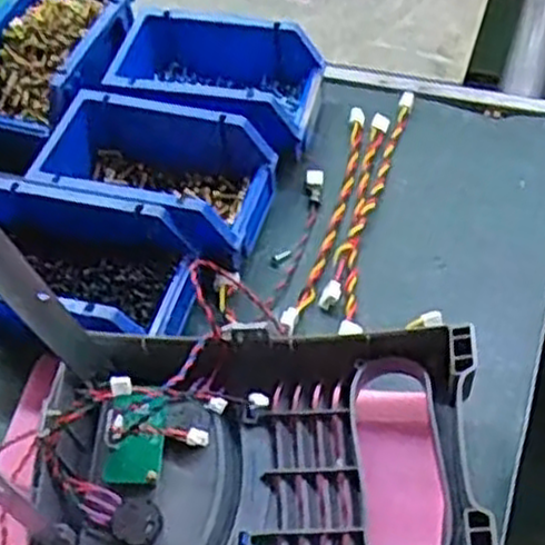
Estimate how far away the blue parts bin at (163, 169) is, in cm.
63.3
